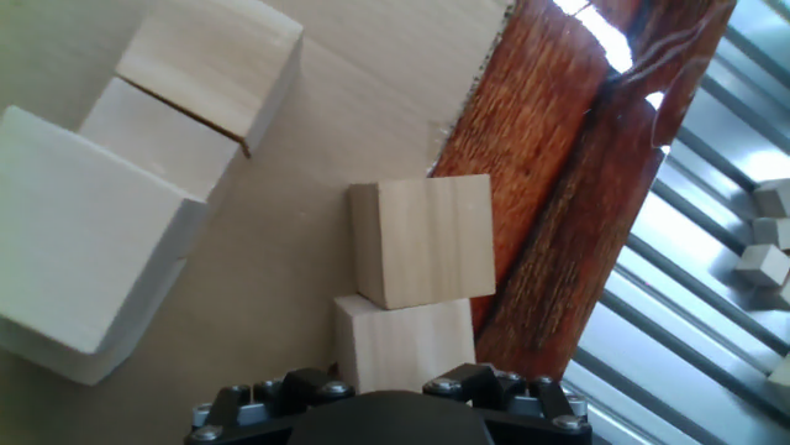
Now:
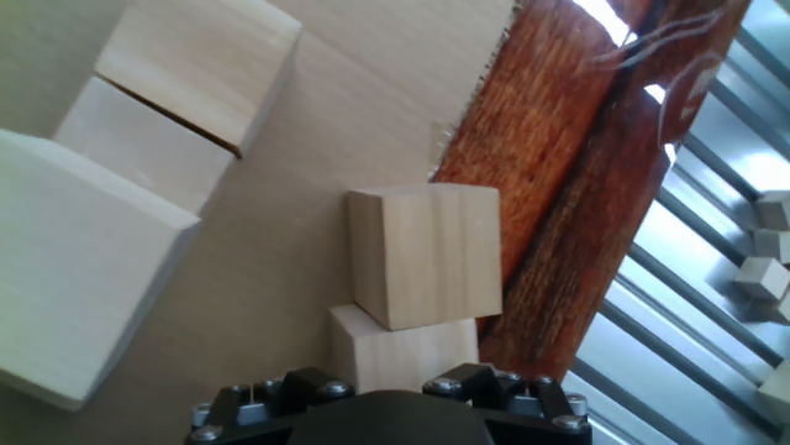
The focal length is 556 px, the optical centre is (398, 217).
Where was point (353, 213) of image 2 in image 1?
[355, 205]
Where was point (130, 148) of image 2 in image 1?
[146, 141]
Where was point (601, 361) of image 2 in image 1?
[603, 350]
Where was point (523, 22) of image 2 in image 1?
[515, 27]
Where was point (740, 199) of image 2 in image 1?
[737, 190]
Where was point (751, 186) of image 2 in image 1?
[747, 176]
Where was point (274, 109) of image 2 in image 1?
[280, 111]
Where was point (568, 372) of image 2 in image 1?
[570, 361]
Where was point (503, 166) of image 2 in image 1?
[499, 161]
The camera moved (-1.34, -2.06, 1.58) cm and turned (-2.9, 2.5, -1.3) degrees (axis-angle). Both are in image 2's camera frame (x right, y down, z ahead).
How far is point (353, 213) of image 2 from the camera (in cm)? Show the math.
Match in image 1: (355, 205)
Lens distortion: small
Corrected for the turn = (355, 205) rotated by (2.9, -2.5, 1.3) degrees = (331, 175)
Parallax in y = 175 - 213 = -38 px
Pixels from centre = 175 - 217 = -42 px
Depth = (focal length · move down - pixels from centre · move ahead) / parallax = (556 · (-2.06) - (-42) · 1.58) / (-38) = (-1145.36 - (-66.36)) / (-38) = -1079 / (-38) = 28.4 cm
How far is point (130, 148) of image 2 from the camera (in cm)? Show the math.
Match in image 1: (146, 141)
Lens distortion: small
Corrected for the turn = (146, 141) rotated by (2.9, -2.5, 1.3) degrees = (116, 104)
Parallax in y = 104 - 148 = -44 px
Pixels from centre = 104 - 217 = -113 px
Depth = (focal length · move down - pixels from centre · move ahead) / parallax = (556 · (-2.06) - (-113) · 1.58) / (-44) = (-1145.36 - (-178.54)) / (-44) = -966.82 / (-44) = 22.0 cm
